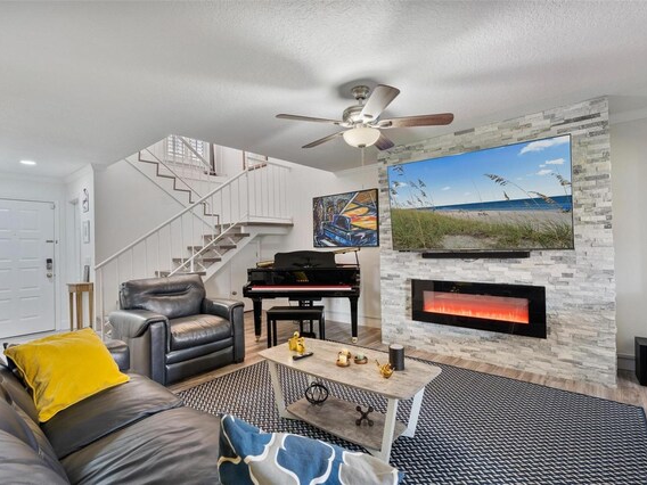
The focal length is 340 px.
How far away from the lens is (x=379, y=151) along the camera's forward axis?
414cm

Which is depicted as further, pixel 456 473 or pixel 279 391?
pixel 279 391

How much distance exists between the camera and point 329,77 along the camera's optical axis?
7.65 ft

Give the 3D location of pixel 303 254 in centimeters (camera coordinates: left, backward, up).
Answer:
(26, -444, -16)

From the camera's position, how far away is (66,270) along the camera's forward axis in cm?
516

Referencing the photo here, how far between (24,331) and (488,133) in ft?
21.1

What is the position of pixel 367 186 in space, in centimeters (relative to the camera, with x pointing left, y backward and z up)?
(-63, -492, 81)

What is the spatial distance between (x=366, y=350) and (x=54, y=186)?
5342mm

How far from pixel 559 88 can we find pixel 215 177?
5.00m

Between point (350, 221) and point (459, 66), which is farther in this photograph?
point (350, 221)

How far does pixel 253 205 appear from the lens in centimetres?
589

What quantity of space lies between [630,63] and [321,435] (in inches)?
123

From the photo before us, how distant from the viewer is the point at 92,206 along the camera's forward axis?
4.47 metres

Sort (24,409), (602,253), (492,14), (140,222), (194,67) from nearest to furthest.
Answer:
(24,409) < (492,14) < (194,67) < (602,253) < (140,222)

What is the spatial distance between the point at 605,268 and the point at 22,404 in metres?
3.81

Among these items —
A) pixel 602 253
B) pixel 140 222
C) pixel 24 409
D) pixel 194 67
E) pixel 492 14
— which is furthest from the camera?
pixel 140 222

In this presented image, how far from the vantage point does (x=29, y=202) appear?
488 centimetres

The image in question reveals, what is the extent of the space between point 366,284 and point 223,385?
103 inches

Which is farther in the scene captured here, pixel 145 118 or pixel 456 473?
pixel 145 118

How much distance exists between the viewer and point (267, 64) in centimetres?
215

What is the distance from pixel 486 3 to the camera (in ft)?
5.45

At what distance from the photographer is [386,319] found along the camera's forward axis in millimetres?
4069

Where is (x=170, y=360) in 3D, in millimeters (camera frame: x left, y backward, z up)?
(1316, -2939, -1013)
